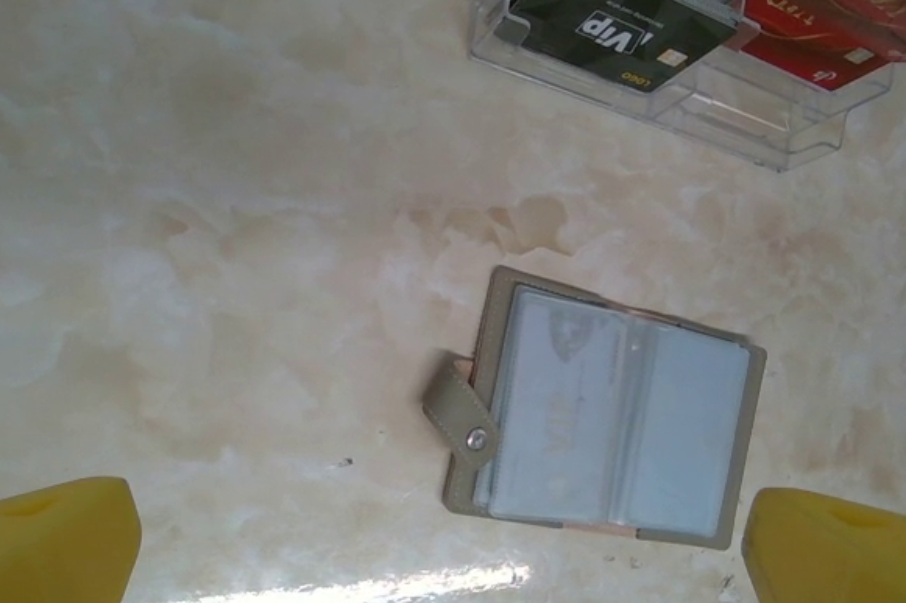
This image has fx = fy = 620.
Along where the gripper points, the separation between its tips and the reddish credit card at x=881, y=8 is 22 centimeters.
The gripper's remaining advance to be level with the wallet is 15 centimeters.
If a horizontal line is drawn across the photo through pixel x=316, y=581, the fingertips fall above it.
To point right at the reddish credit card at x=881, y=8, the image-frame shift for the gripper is up.
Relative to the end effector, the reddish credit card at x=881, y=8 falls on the right.
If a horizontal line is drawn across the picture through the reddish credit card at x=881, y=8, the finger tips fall below it.
